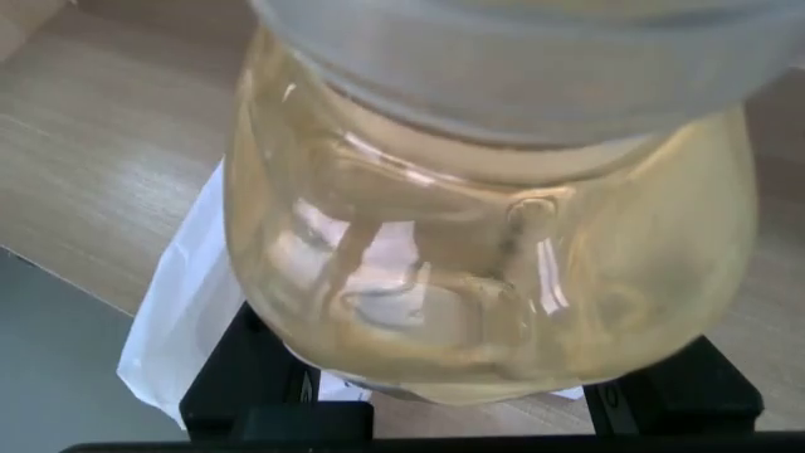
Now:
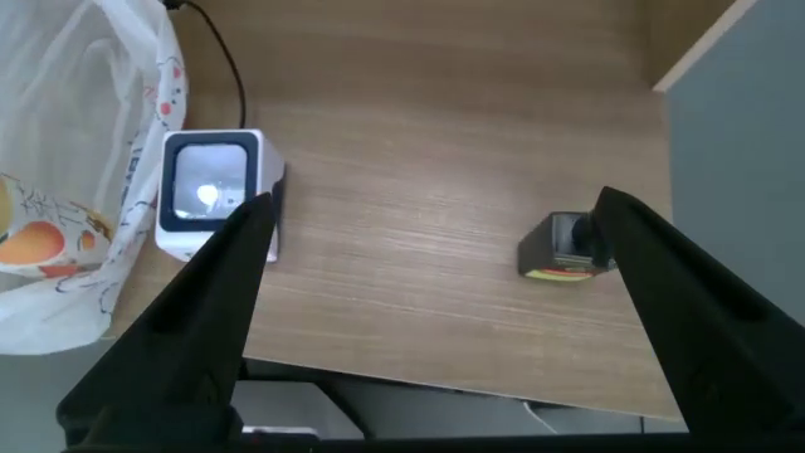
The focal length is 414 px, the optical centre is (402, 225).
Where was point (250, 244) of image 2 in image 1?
on the gripper
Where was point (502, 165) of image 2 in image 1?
out of view
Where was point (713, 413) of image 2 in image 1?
on the gripper
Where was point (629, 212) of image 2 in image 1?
on the gripper
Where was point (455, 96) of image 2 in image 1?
out of view
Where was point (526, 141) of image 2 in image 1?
out of view
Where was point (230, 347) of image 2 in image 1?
on the gripper
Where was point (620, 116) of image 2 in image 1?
out of view
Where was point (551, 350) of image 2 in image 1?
out of view
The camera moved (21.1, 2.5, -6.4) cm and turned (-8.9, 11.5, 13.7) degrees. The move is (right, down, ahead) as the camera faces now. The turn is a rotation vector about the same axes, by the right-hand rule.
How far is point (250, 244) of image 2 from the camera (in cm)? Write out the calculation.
In image 1: it moves with the camera, so can't triangulate
Estimated depth ≈ 10.4 cm
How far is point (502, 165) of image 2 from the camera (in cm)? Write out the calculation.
In image 1: out of view, so can't triangulate
Estimated depth ≈ 42.9 cm
